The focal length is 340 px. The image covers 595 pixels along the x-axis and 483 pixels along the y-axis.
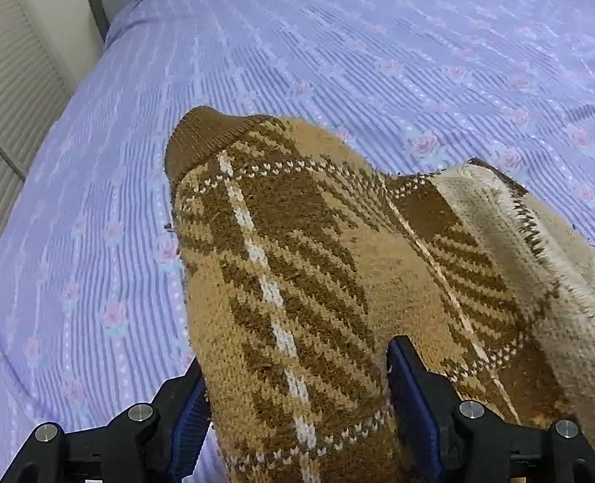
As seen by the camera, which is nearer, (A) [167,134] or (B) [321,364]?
(B) [321,364]

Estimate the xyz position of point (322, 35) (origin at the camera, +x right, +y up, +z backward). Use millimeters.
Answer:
(32, 278, -401)

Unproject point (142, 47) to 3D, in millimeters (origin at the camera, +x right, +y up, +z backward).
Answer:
(-375, 474, -671)

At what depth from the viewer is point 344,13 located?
1.473 ft

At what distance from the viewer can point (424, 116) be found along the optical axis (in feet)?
0.829

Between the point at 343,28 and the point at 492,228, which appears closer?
the point at 492,228

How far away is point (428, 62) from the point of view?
0.306 metres

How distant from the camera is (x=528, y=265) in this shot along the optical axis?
0.351ft

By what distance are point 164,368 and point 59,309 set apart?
0.417ft

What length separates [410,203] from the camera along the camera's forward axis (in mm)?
147

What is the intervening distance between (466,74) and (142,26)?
104.6 cm

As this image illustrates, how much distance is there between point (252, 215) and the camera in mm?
101

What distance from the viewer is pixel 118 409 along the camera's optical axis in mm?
172

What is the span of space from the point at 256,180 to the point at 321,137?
38 mm

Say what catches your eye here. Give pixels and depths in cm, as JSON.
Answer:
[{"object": "bed", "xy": [364, 48], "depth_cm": 35.2}]

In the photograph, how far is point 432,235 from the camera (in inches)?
5.33

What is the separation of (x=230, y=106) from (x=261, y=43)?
0.176m

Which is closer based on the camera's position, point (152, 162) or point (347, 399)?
point (347, 399)
